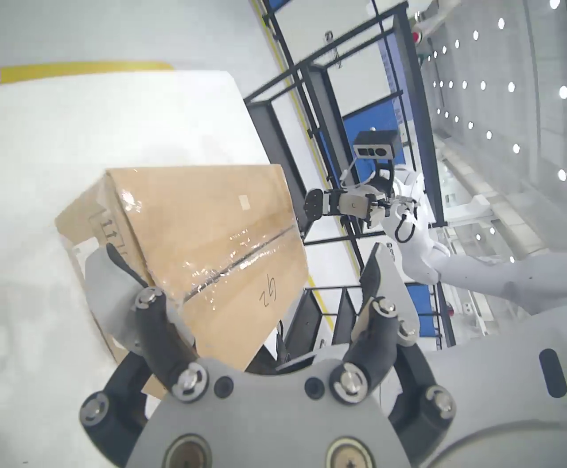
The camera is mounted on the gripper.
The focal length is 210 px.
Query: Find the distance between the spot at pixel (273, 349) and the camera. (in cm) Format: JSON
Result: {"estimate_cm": 94.7}
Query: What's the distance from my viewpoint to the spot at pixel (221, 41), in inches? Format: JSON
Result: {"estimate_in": 63.5}
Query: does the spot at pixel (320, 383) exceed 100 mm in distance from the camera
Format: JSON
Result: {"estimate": false}
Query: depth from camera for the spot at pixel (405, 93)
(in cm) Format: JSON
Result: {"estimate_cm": 228.5}
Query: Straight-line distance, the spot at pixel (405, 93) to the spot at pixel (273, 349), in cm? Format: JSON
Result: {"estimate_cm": 292.9}
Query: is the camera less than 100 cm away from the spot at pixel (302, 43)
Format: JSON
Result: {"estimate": false}
